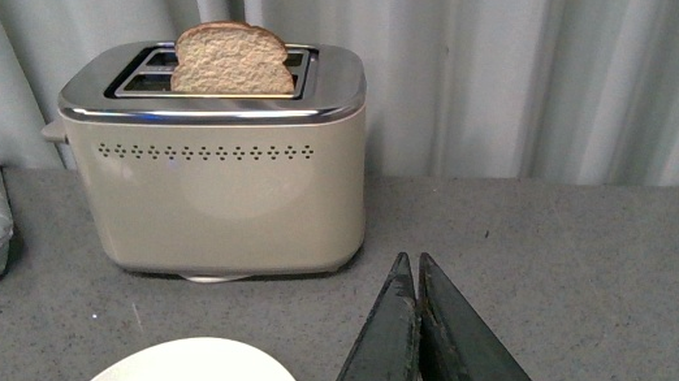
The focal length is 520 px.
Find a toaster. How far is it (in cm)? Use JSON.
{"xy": [207, 186], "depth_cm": 41.9}
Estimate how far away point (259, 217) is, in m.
0.438
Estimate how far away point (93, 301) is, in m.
0.465
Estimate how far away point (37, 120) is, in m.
0.627
